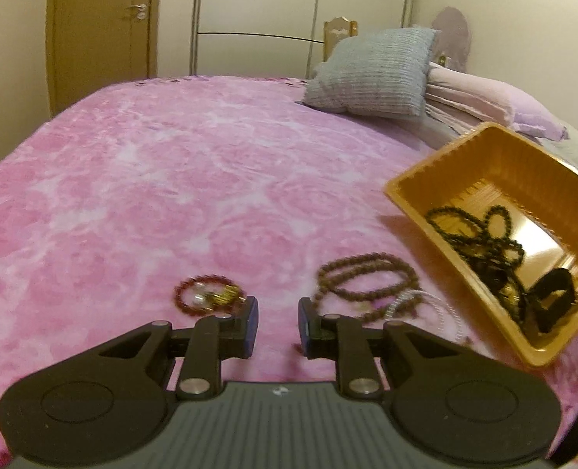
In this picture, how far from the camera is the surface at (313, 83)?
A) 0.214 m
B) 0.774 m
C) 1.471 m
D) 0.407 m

B) 0.774 m

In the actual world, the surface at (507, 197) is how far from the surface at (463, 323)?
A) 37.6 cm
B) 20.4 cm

B) 20.4 cm

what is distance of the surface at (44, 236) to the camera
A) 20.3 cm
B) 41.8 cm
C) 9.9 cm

A) 20.3 cm

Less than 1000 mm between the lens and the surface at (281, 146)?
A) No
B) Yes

B) Yes

